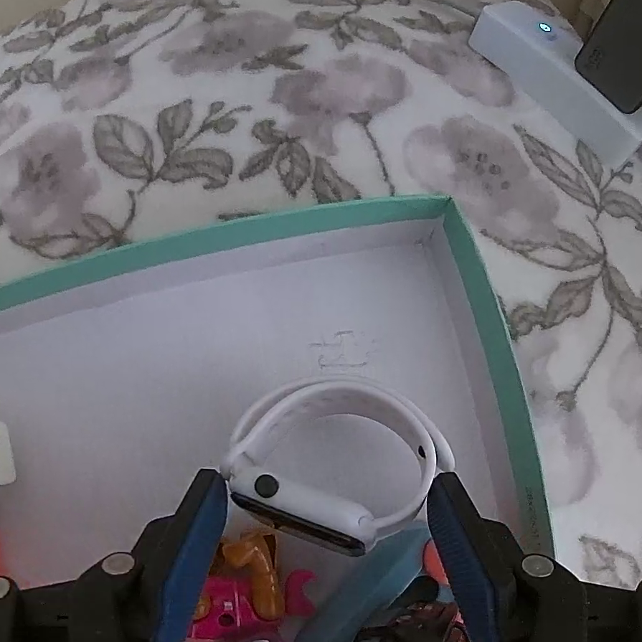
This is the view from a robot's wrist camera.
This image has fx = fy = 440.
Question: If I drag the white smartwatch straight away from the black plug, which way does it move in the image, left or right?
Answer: left

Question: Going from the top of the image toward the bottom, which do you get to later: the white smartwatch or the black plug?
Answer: the white smartwatch

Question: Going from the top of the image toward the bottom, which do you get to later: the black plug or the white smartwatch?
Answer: the white smartwatch

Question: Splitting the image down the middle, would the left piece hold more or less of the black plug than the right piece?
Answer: less

